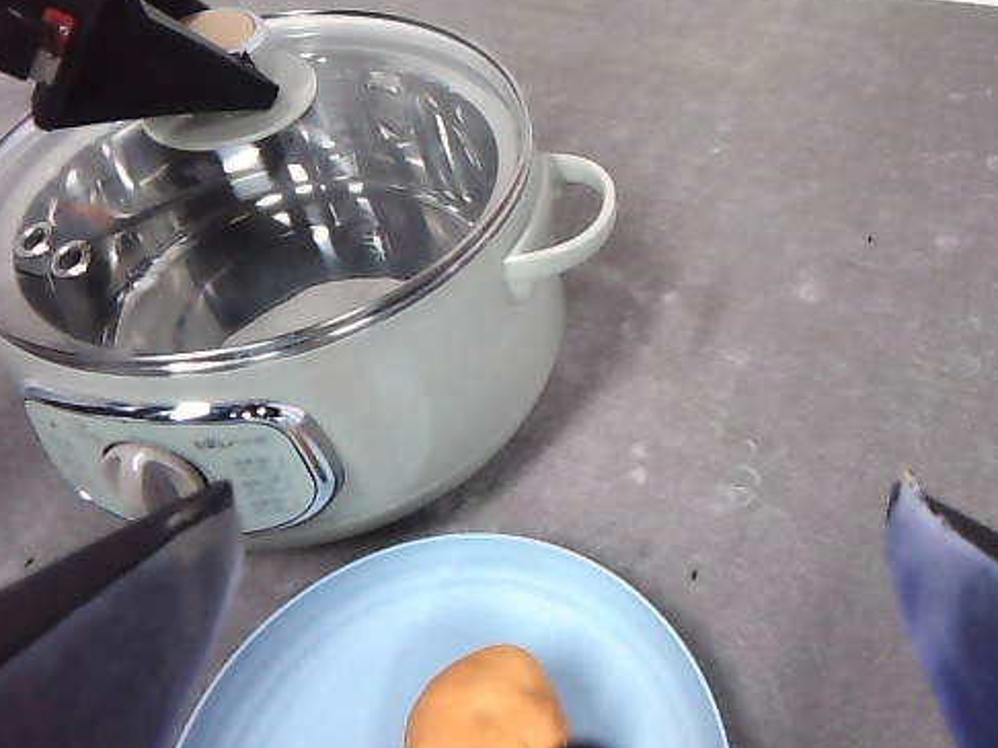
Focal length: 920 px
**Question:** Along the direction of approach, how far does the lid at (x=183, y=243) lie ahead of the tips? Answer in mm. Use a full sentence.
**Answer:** Looking down the gripper's axis, the fingertips are behind the lid at (x=183, y=243) by 342 millimetres.

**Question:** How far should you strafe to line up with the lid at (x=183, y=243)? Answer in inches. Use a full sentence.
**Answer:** The side-to-side move that centers the gripper on the lid at (x=183, y=243) is 7.7 inches left.

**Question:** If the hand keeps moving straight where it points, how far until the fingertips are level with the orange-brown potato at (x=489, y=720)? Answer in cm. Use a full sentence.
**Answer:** The along-axis distance from the fingertips to the orange-brown potato at (x=489, y=720) works out to 11.8 centimetres.

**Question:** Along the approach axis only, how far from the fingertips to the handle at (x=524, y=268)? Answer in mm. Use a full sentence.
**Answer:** Projected onto the approach axis, the distance from the fingertips to the handle at (x=524, y=268) comes to 234 millimetres.

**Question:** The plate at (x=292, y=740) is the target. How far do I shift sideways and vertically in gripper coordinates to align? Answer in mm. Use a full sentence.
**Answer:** In the tool frame, pointing the fingers straight at the plate at (x=292, y=740) calls for a shift of 104 millimetres left and 202 millimetres down.

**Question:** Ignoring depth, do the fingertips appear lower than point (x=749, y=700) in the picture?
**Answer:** No.

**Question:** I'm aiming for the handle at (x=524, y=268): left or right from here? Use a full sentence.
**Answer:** With respect to the fingers, the handle at (x=524, y=268) is located on the left.

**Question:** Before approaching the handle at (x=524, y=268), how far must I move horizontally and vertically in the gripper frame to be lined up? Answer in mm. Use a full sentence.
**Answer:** Aligning the claw with the handle at (x=524, y=268) in the gripper's own frame takes 16 millimetres left and 38 millimetres down.

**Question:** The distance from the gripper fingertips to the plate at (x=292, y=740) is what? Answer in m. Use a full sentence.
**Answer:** Right now, the plate at (x=292, y=740) is 0.276 metres from the gripper tips.

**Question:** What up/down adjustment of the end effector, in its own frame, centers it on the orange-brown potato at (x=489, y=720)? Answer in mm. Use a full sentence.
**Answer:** The up/down move of the end effector in its own frame that lines it up with the orange-brown potato at (x=489, y=720) is 154 millimetres down.

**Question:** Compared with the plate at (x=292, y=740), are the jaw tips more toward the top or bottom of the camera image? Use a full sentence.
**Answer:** The jaw tips are closer to the top edge than the plate at (x=292, y=740).

